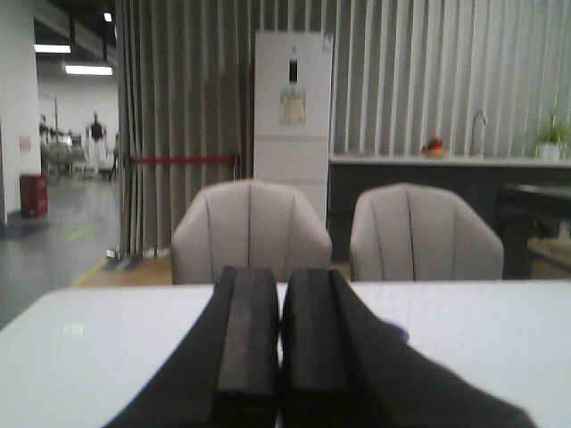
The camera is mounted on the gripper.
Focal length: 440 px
Q1. From the camera's point of view, which is nearer: the point at [434, 304] or the point at [188, 245]?
A1. The point at [434, 304]

Q2. From the camera's point of view, which is nearer: the point at [95, 322] or the point at [301, 380]?
A2. The point at [301, 380]

Q3. From the camera's point of view, which is nearer: the point at [410, 279] or the point at [365, 354]?
A3. The point at [365, 354]

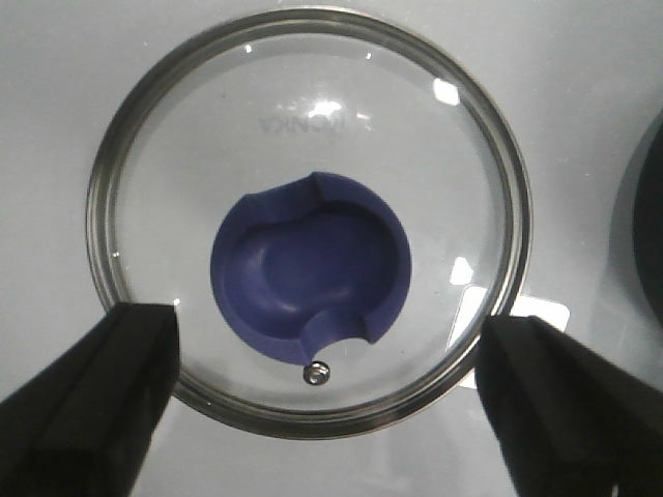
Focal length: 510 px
Q4. From the camera's point of view, which is nearer: the point at [338, 294] or the point at [229, 71]?
A4. The point at [338, 294]

Q5. From the camera's point of view, which is nearer: the point at [52, 347] or the point at [133, 388]?
A5. The point at [133, 388]

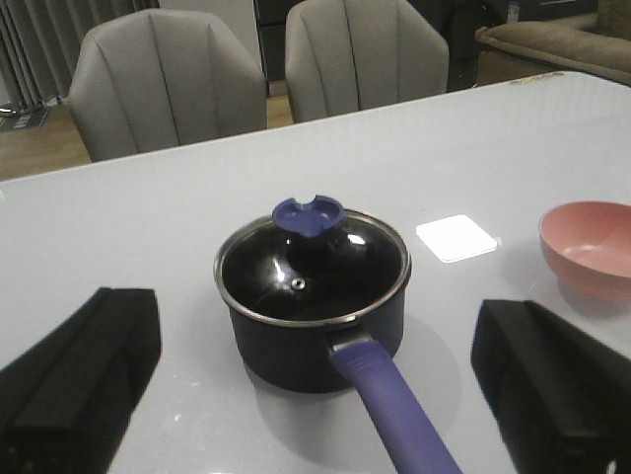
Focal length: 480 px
Q6. From the camera's point of view, which is nearer: the point at [600, 227] or the point at [211, 24]?
A6. The point at [600, 227]

Q7. From the camera's point of view, which is nearer: the point at [168, 219] or the point at [485, 146]?
A7. The point at [168, 219]

